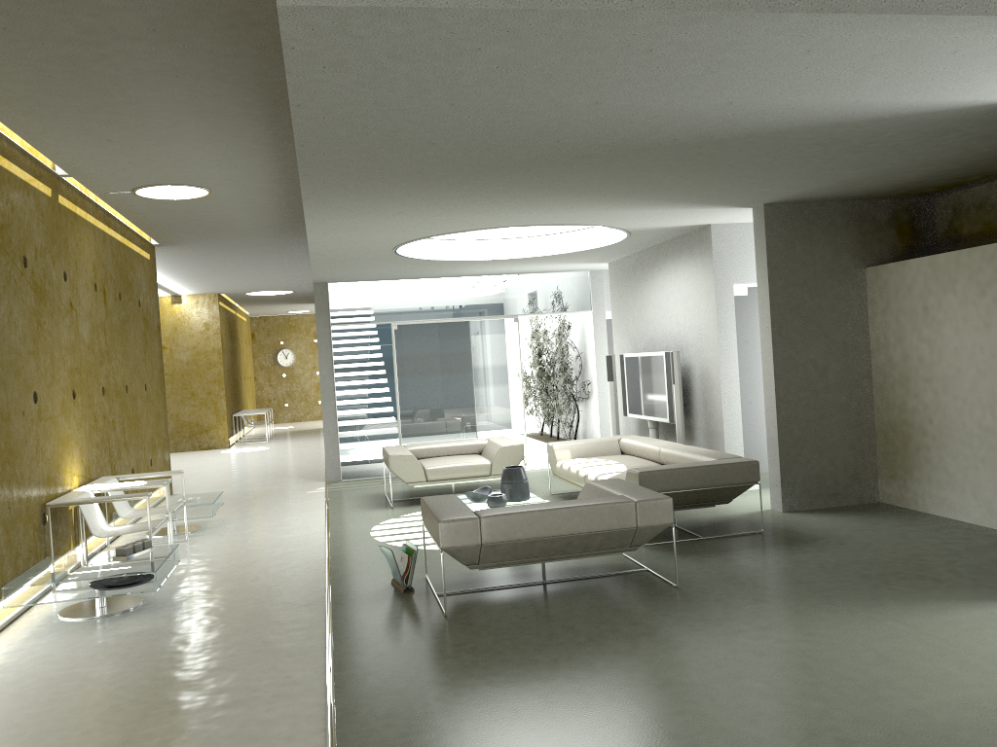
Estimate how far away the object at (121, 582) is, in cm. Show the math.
Endpoints: (103, 584), (146, 578)
True size ≈ 28.9 cm
Apparent size = √((146 - 103)² + (584 - 578)²) = 43 px
Focal length ≈ 860 px
Distance = focal length · true size / apparent size = 860 · 28.9 / 43 = 578.0 cm
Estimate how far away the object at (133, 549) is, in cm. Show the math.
Endpoints: (111, 556), (152, 543)
True size ≈ 30.3 cm
Apparent size = √((152 - 111)² + (556 - 543)²) = 43 px
Distance = focal length · true size / apparent size = 860 · 30.3 / 43 = 606.0 cm
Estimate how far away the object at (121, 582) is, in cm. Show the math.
Endpoints: (89, 585), (153, 578)
True size ≈ 42.4 cm
Apparent size = √((153 - 89)² + (585 - 578)²) = 64 px
Distance = focal length · true size / apparent size = 860 · 42.4 / 64 = 569.8 cm
